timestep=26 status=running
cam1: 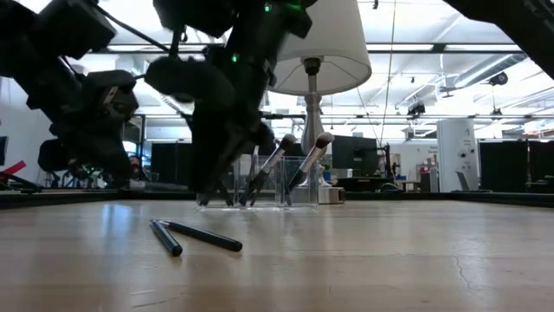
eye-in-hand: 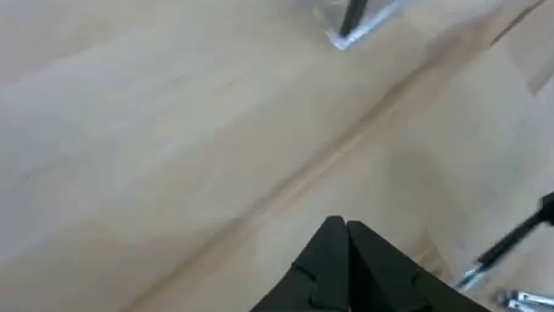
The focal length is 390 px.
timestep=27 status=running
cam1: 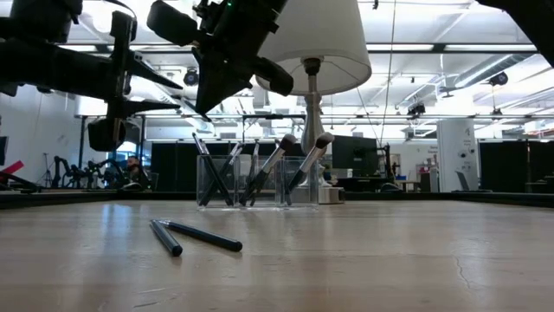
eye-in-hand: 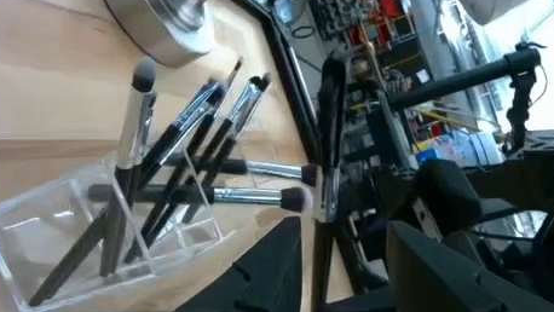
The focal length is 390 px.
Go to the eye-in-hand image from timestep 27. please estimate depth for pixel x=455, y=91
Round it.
104 cm

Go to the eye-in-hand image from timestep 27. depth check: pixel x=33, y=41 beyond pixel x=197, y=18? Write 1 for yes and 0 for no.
0

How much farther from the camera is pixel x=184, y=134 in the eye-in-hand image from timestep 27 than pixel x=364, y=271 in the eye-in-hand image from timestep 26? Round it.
13 cm

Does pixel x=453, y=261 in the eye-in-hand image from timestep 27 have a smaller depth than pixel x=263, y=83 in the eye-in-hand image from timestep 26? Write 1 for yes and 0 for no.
1

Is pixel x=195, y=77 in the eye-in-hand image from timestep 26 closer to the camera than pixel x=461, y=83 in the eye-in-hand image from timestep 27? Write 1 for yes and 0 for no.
1

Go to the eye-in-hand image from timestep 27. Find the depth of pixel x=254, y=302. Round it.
6 cm

